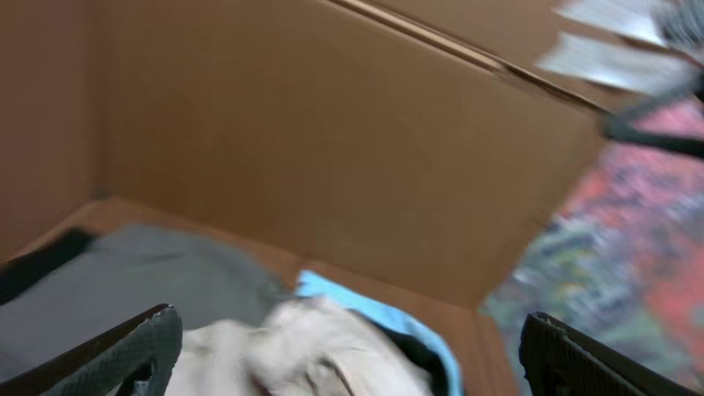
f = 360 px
- Camera-to-point at 364,98 range? (Unit: metres)
- 0.533 m
- Looking at this photo, what's the depth of the point at 65,349? (Unit: metres)
- 0.377 m
- Tell me if the point at 234,174 is beyond 0.3 m from the camera. (Y/N)
- Y
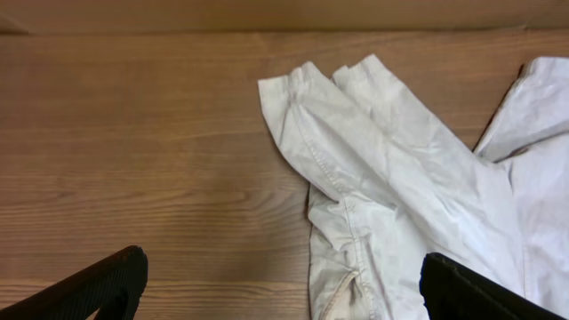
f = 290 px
- Camera-to-point at 127,293 range? (Unit: metres)
- 0.085 m
- Looking at this photo, what's the depth of the point at 524,264? (Unit: metres)
- 0.393 m
- Tell me if the point at 428,172 is beyond 0.28 m from the camera. (Y/N)
- Y
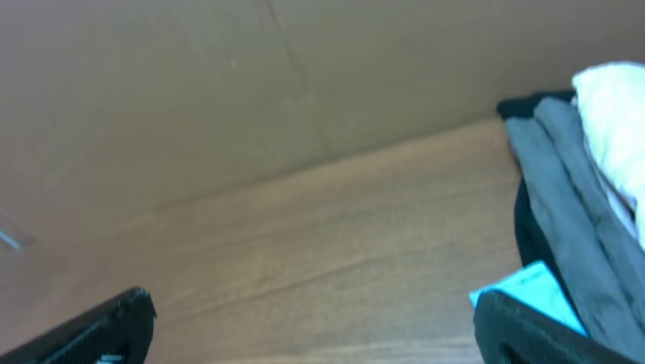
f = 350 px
- Camera-to-point at 409,191 range? (Unit: metres)
- 0.549 m
- Looking at this photo, what's the depth of the point at 157,307? (Unit: metres)
- 0.543 m
- Tell me if the point at 413,94 is beyond 1 m from the camera. (Y/N)
- N
